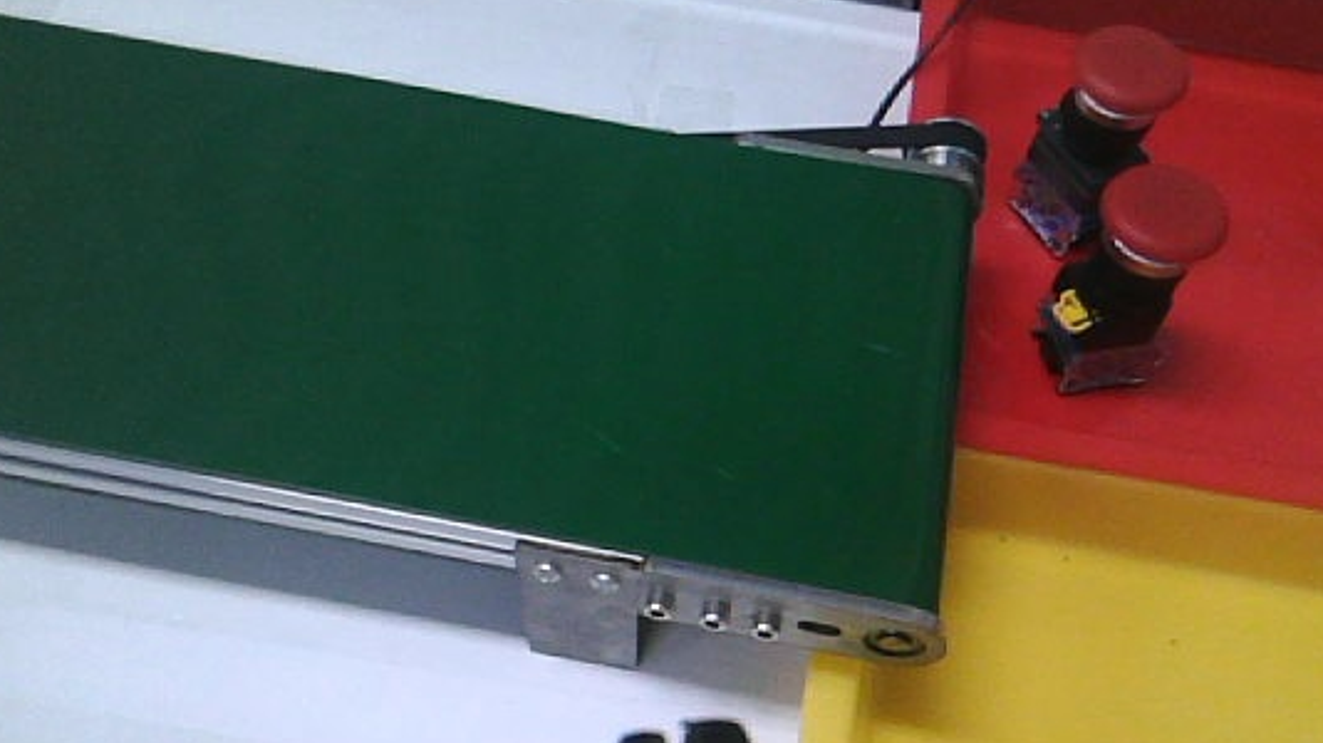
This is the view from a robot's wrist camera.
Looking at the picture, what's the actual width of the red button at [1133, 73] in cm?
Approx. 3.5cm
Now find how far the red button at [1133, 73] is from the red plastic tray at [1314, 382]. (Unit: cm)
Approx. 13.0cm
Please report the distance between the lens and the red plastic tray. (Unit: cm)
Approx. 43.8cm
